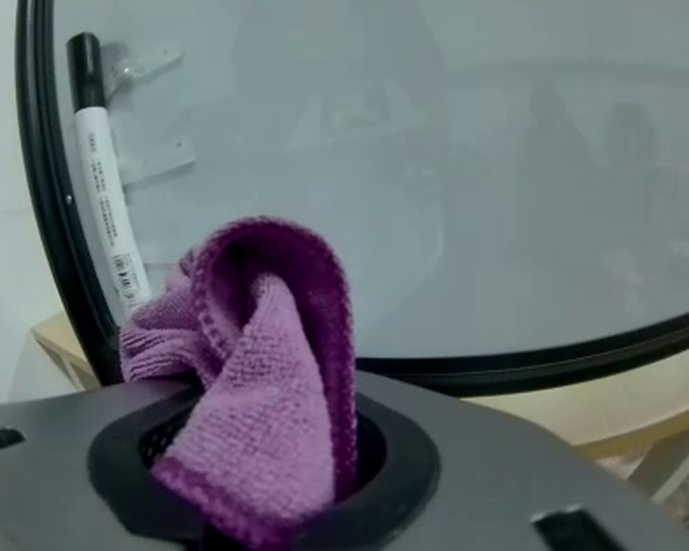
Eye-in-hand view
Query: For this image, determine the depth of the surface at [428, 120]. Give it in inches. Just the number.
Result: 9.0
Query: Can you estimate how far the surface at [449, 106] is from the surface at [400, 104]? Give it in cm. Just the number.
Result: 4.7
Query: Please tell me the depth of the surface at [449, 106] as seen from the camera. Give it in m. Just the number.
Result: 0.222
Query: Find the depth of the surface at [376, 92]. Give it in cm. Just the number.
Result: 22.2
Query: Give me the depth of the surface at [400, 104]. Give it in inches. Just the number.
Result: 8.8
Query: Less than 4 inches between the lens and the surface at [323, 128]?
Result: No.
